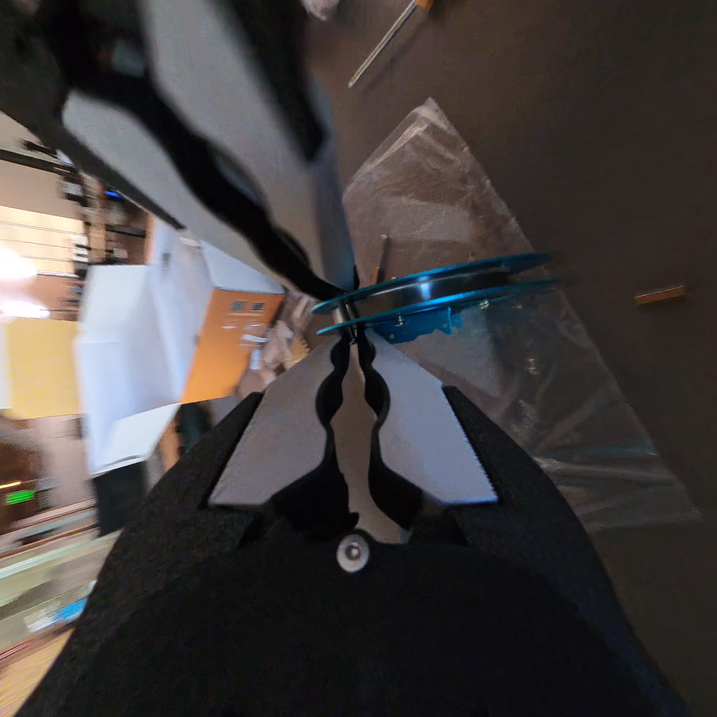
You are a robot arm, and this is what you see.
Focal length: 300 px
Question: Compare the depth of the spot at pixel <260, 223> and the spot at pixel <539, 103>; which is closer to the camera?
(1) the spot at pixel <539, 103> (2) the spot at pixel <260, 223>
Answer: 2

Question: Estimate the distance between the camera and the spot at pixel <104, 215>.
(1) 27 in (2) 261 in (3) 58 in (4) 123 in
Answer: 4

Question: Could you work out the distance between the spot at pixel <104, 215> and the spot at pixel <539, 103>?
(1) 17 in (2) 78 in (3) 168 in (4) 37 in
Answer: 3

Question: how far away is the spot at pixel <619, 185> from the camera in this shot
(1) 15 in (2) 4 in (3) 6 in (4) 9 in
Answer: 3

